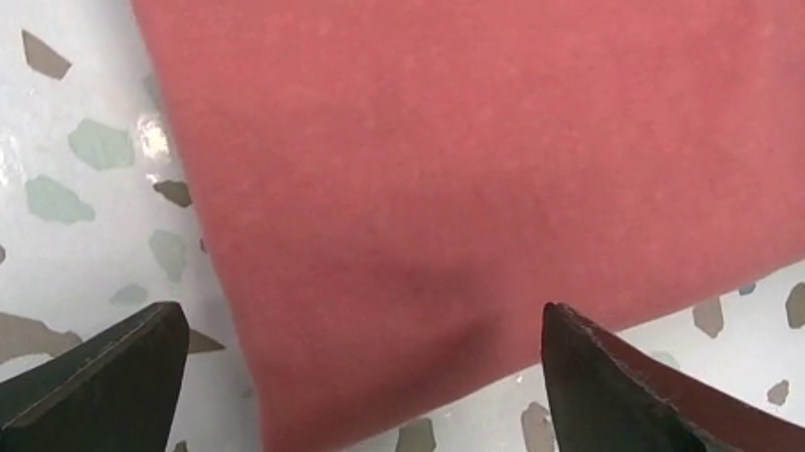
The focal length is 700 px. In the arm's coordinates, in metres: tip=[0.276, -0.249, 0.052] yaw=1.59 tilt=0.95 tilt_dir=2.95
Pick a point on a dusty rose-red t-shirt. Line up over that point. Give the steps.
Dusty rose-red t-shirt: at (517, 41)
Going straight down, the gripper lands at: (342, 315)
Gap right in the picture ≈ 0.045 m
Gap up in the picture ≈ 0.071 m
Picture right, in the arm's axes = (cos(yaw), sin(yaw)) = (cos(1.59), sin(1.59)) = (-0.019, 1.000)
Picture up, in the arm's axes = (-sin(yaw), cos(yaw)) = (-1.000, -0.019)
Move = gap right × picture right + gap up × picture up = 0.045 × (-0.019, 1.000) + 0.071 × (-1.000, -0.019) = (-0.072, 0.044) m
New position = tip + move = (0.276, -0.249) + (-0.072, 0.044) = (0.204, -0.205) m
Distance to move = √((-0.072)² + 0.044²) = 0.084 m
Lined up to begin with (within 0.02 m)? 0.084 ≥ 0.02, so no
